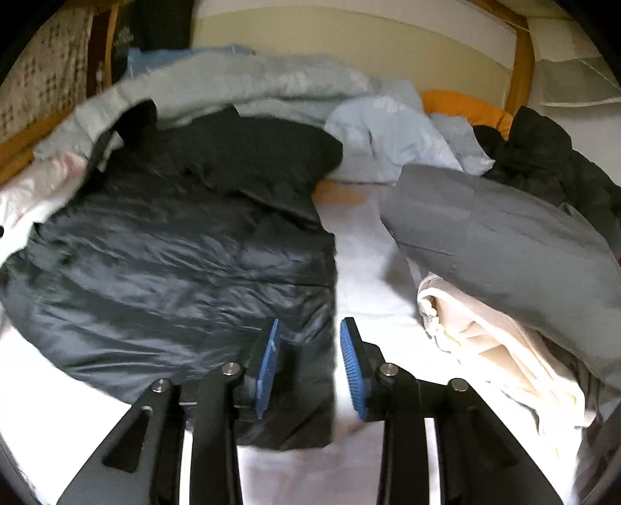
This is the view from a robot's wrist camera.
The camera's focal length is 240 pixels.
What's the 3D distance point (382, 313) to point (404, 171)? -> Best guess: 14.6cm.
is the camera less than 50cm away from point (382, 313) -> yes
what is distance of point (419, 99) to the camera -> I'd estimate 54.8cm.
